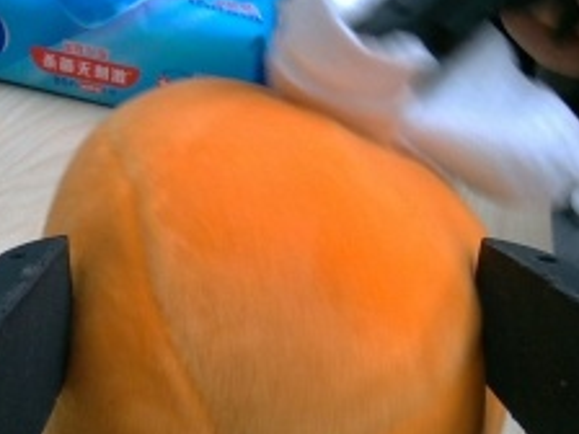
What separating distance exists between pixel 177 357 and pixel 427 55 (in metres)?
0.079

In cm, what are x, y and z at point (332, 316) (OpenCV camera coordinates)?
(0.5, 1.3, 7.5)

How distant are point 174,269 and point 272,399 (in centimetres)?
2.1

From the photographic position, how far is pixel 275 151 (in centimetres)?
10.2

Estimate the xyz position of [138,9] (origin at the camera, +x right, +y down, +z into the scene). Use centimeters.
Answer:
(-7.8, -10.8, 28.5)

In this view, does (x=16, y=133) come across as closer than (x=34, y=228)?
No

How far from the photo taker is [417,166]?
0.405 feet

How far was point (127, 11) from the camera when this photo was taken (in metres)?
0.285

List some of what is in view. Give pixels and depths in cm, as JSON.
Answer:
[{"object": "ball", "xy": [270, 321], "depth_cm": 7.4}]

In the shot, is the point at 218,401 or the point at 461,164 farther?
the point at 461,164

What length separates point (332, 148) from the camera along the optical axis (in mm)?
108

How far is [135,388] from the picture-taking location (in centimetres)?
7.4

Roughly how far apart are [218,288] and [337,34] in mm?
56

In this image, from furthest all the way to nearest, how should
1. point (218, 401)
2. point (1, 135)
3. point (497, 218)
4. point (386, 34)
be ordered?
1. point (497, 218)
2. point (1, 135)
3. point (386, 34)
4. point (218, 401)

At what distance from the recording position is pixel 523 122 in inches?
5.04

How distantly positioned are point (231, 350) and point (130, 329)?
0.015 meters

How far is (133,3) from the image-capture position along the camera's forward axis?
28.5 cm

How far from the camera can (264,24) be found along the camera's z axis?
0.985ft
